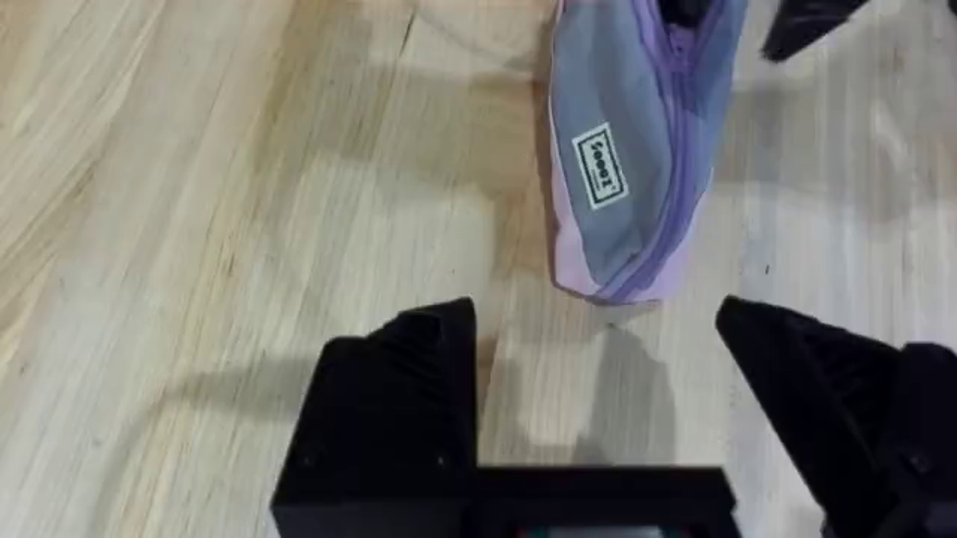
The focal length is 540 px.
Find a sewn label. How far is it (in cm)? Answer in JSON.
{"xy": [606, 186], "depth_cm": 27.0}
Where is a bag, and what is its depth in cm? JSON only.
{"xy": [639, 91], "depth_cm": 25.2}
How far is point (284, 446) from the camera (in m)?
0.269
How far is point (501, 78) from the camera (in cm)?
33.6
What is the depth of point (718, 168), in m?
0.344
